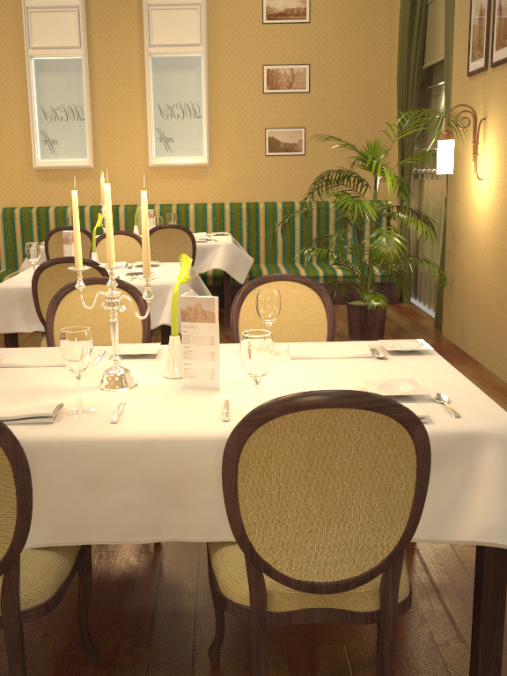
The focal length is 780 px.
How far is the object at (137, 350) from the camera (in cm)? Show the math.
Endpoints: (118, 349), (159, 349)
Real size: about 14.2 cm
Size in pixels = 159 - 118 = 41 px
Depth = focal length * real size / size in pixels = 780 * 14.2 / 41 = 270.1 cm
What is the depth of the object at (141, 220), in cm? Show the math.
Endpoints: (146, 209), (140, 235)
Real size: about 25.2 cm
Size in pixels = sqrt((146 - 140)^2 + (235 - 209)^2) = 27 px
Depth = focal length * real size / size in pixels = 780 * 25.2 / 27 = 728.0 cm
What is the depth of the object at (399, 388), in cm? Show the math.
Endpoints: (365, 388), (423, 387)
Real size: about 16.3 cm
Size in pixels = sqrt((423 - 365)^2 + (388 - 387)^2) = 58 px
Depth = focal length * real size / size in pixels = 780 * 16.3 / 58 = 219.2 cm
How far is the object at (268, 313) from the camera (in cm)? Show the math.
Endpoints: (270, 287), (270, 332)
Real size: about 15.5 cm
Size in pixels = 332 - 287 = 45 px
Depth = focal length * real size / size in pixels = 780 * 15.5 / 45 = 268.7 cm
